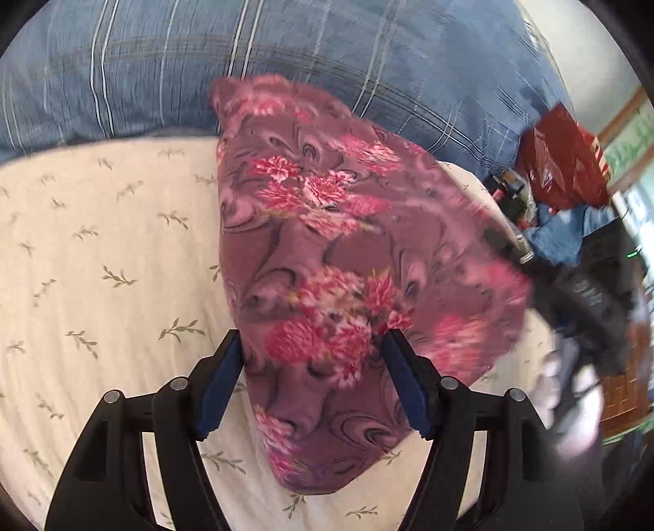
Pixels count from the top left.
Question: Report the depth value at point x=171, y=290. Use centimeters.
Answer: The z-distance from the camera to point x=171, y=290 is 13.8 centimeters.

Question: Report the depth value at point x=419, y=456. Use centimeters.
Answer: The z-distance from the camera to point x=419, y=456 is 14.6 centimeters.

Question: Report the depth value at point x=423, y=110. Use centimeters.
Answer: The z-distance from the camera to point x=423, y=110 is 29.1 centimeters.

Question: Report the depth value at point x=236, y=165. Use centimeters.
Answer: The z-distance from the camera to point x=236, y=165 is 13.2 centimeters.

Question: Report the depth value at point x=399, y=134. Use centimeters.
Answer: The z-distance from the camera to point x=399, y=134 is 31.7 centimeters.

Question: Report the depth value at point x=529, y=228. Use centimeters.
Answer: The z-distance from the camera to point x=529, y=228 is 40.7 centimeters.

